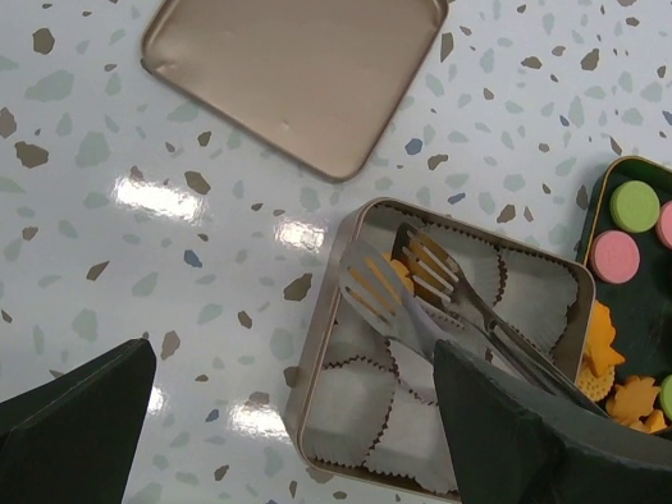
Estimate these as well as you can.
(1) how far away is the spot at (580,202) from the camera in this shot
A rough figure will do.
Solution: 0.43 meters
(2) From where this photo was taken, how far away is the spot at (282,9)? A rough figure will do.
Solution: 0.38 meters
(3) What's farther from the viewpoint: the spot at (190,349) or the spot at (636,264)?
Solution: the spot at (636,264)
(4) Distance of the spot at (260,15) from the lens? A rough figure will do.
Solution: 0.38 meters
